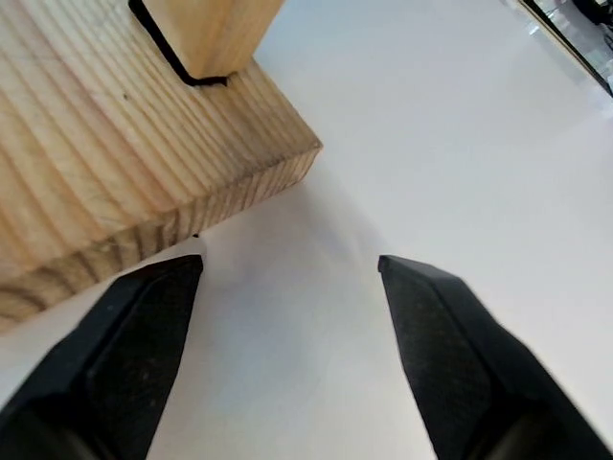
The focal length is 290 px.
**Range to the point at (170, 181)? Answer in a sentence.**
Seen from the camera, the point at (170, 181) lies at a depth of 8.7 cm.

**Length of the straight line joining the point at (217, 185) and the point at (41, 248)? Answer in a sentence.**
The Euclidean distance from the point at (217, 185) to the point at (41, 248) measures 4.7 cm.

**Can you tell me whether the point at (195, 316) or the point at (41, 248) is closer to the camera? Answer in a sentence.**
Of the point at (195, 316) and the point at (41, 248), the shallower in depth is the point at (41, 248).

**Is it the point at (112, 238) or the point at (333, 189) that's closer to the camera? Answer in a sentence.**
From the camera's viewpoint, the closer of the point at (112, 238) and the point at (333, 189) is the point at (112, 238).

